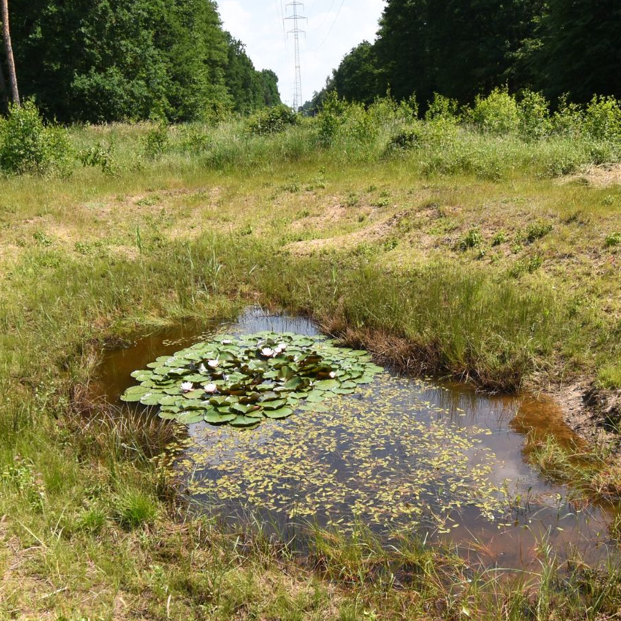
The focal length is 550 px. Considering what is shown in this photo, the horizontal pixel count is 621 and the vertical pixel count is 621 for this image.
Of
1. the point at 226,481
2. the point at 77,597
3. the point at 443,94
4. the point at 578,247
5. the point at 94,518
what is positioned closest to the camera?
the point at 77,597

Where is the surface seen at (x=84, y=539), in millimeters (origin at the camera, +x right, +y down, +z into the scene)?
(-1295, 1310, 3204)

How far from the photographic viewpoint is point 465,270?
790 centimetres

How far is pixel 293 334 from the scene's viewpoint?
23.0 ft

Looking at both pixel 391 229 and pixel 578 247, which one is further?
pixel 391 229

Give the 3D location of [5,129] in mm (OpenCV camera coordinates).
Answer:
(-7512, -4477, 13521)

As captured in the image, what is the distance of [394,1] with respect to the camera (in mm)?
37551

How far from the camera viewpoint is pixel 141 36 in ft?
91.2

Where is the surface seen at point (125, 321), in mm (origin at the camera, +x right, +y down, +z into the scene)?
(-2446, 138, 7323)

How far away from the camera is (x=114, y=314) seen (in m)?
7.44

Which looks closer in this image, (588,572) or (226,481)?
(588,572)

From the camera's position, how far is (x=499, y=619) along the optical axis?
2753mm

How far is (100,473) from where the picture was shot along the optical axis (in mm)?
4001

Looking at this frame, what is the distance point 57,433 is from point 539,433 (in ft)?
13.1

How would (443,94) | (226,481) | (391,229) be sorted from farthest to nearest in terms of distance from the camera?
(443,94) > (391,229) > (226,481)

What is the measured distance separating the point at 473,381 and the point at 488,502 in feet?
6.44

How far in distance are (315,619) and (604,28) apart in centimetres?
2454

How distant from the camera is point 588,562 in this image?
10.7 ft

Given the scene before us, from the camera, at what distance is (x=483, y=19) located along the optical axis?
95.4 ft

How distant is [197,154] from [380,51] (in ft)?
95.8

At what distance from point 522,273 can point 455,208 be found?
9.15 ft

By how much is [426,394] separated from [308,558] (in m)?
2.56

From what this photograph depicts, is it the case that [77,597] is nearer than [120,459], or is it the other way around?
[77,597]
